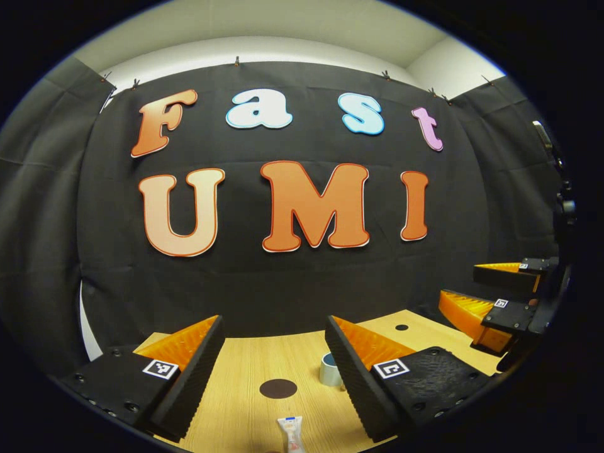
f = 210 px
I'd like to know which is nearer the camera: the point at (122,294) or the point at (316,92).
The point at (122,294)

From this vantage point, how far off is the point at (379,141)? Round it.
Roughly 77 cm

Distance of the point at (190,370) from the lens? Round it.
Roughly 6 cm

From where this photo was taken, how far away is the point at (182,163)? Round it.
Roughly 59 cm

